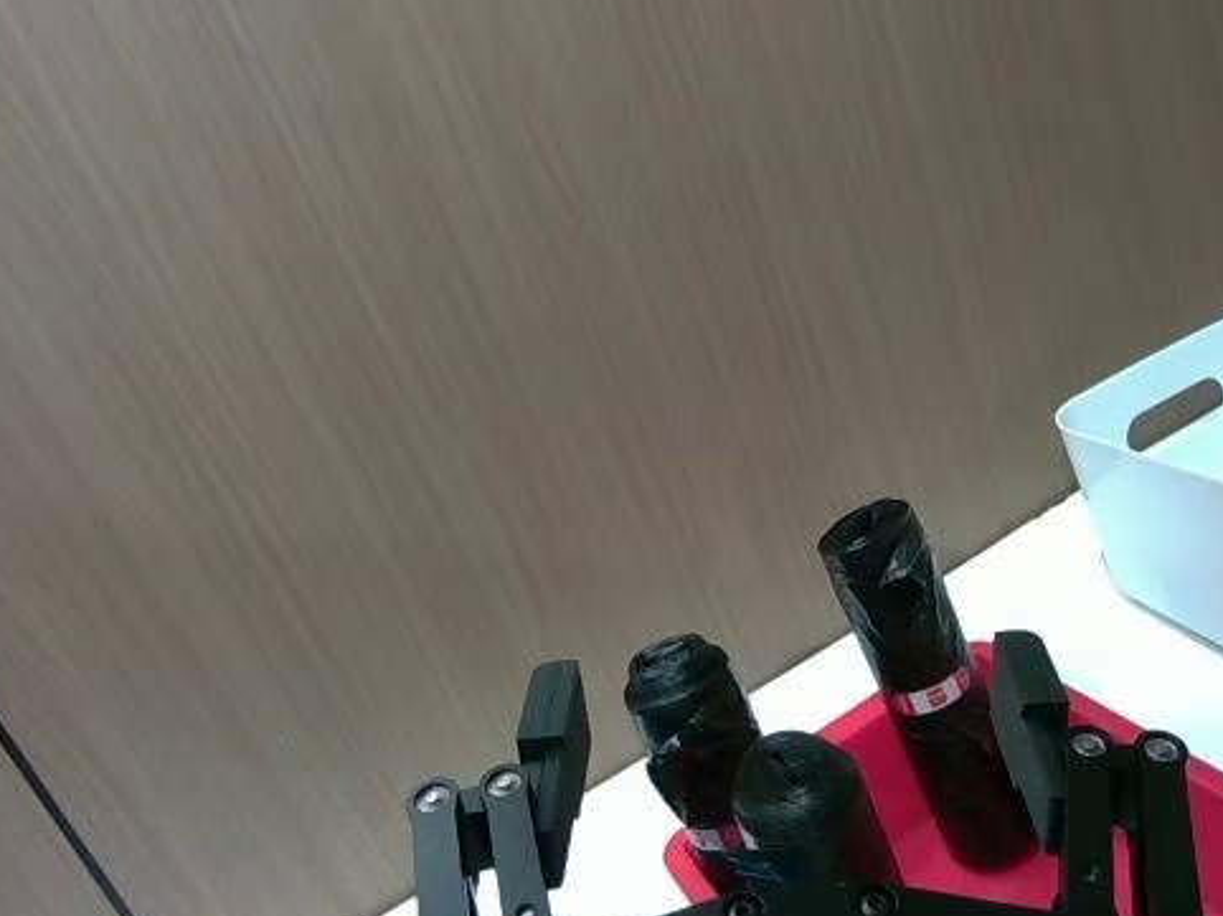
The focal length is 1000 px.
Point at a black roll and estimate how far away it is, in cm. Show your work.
Location: (876, 549)
Edge pixels: (858, 508), (1003, 860)
Size in pixels = sqrt((1003 - 858)^2 + (860 - 508)^2) = 381 px
True size ≈ 16.1 cm
Distance from the camera = focal length * true size / size in pixels = 1000 * 16.1 / 381 = 42.3 cm
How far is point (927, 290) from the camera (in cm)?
63.3
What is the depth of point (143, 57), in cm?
43.5
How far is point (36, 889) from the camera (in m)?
0.456
